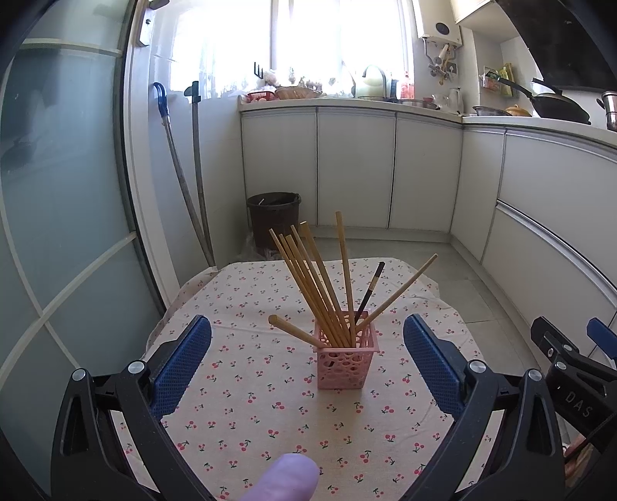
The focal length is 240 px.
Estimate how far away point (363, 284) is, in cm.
52.8
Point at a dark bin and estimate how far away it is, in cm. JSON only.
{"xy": [275, 211], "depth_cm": 100.2}
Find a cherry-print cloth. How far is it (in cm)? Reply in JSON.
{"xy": [251, 404], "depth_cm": 27.7}
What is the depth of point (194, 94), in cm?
49.9
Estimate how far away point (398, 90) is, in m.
1.368
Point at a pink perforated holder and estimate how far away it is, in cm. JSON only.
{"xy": [341, 367], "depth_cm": 27.2}
